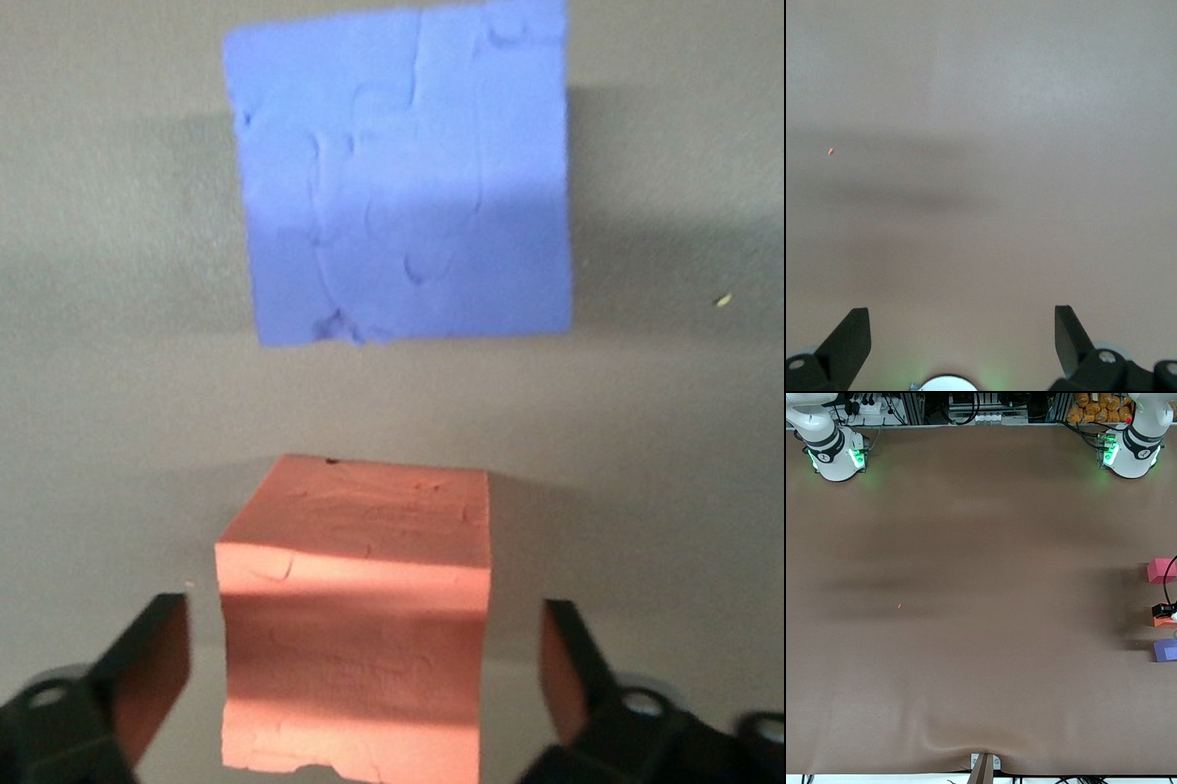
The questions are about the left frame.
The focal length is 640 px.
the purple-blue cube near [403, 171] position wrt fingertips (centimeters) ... 1 to the right, 11 up, 4 back
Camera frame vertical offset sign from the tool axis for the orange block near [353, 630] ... up
